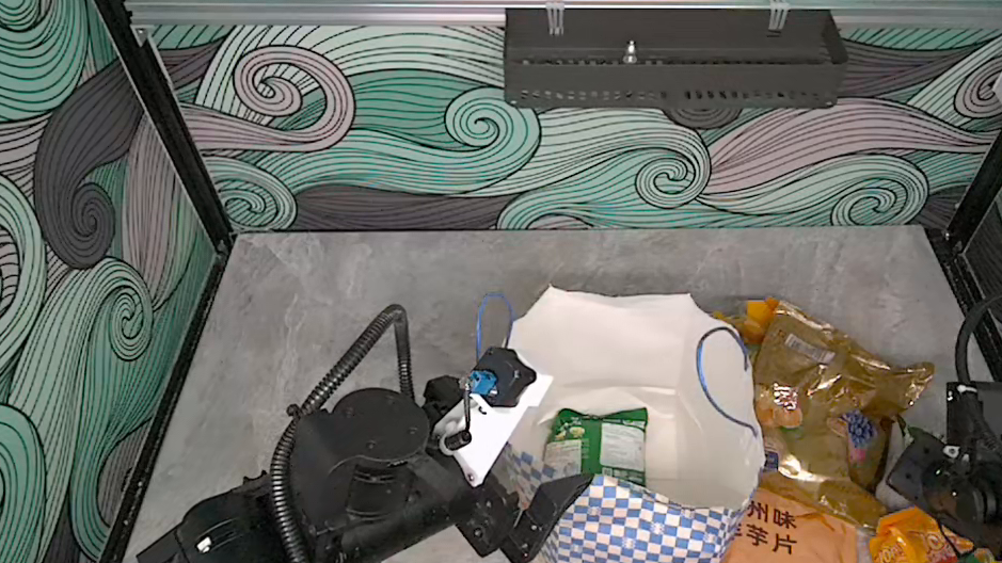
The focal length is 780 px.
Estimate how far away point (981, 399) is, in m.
0.666
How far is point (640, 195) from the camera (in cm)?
125.1
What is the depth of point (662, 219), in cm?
126.6
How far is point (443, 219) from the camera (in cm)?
125.9
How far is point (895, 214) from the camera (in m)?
1.283
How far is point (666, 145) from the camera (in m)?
1.186
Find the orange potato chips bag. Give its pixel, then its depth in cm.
(788, 562), 86.9 cm
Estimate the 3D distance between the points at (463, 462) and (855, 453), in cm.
59.0
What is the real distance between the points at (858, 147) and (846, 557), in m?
0.611
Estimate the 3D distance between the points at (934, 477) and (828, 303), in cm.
46.2
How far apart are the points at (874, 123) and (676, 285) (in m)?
0.376
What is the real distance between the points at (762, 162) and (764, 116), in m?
0.087
